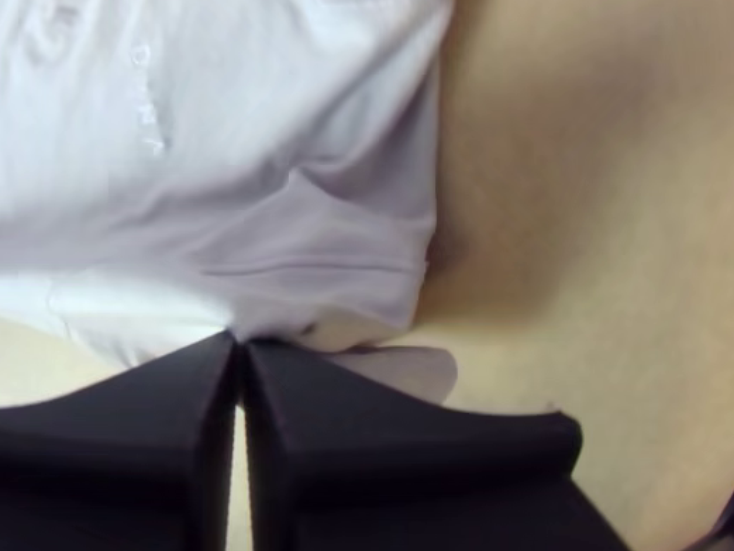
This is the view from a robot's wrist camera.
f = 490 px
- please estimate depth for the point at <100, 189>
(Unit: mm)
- 218 millimetres
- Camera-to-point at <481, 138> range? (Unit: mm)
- 168 millimetres
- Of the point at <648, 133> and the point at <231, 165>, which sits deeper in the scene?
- The point at <231, 165>
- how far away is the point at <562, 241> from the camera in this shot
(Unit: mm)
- 170 millimetres
